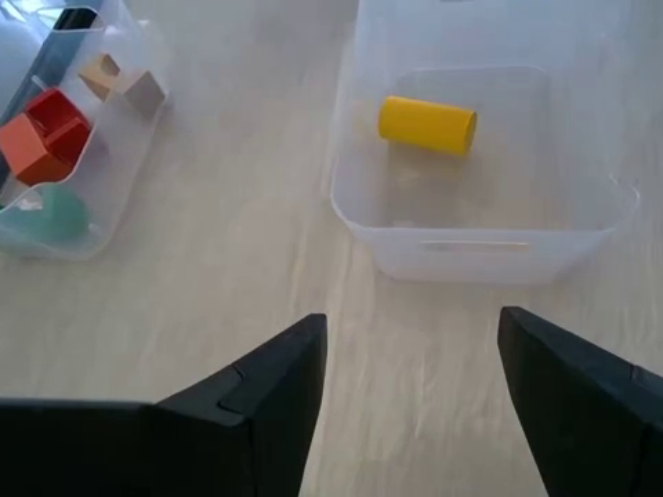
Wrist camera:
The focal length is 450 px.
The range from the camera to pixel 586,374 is 6.8 cm.
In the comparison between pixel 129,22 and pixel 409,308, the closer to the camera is pixel 409,308.
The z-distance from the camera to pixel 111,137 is 33.2 cm.
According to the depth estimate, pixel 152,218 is 34.2 cm from the camera.
